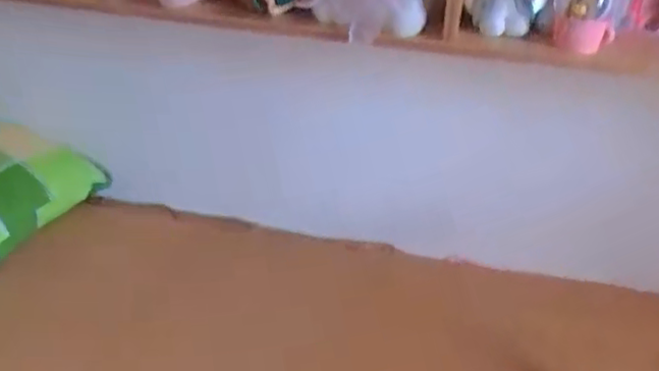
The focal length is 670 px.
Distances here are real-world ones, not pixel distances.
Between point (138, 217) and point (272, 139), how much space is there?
308 millimetres

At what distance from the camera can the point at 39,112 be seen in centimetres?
110.8

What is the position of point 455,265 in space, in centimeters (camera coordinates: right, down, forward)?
(19.5, 12.3, 103.8)

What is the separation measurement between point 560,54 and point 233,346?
58.4 centimetres

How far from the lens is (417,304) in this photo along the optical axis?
3.100ft

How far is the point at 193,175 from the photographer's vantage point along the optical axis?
44.87 inches

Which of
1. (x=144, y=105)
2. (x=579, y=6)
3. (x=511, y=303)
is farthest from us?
(x=144, y=105)

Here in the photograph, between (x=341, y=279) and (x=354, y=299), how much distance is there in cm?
3.5

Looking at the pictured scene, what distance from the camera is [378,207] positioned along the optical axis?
107.2 centimetres

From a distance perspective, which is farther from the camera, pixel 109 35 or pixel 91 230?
pixel 91 230

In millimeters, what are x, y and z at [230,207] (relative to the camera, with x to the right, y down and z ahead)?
(-173, 38, 1178)

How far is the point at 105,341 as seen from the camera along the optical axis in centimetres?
95.9

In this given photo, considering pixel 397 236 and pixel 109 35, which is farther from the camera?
pixel 397 236

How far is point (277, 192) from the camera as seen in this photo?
1.123m

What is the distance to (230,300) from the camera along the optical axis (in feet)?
3.141

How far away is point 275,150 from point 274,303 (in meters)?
0.238

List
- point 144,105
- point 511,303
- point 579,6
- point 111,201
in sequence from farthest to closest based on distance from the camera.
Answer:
point 111,201
point 144,105
point 511,303
point 579,6

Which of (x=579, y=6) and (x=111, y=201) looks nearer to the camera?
(x=579, y=6)

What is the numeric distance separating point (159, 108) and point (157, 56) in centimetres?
11.9

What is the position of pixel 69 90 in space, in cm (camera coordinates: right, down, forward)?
(-40.6, -14.9, 105.0)

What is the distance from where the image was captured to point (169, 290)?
37.81 inches

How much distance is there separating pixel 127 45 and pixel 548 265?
2.300 ft

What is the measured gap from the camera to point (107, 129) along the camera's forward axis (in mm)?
1097
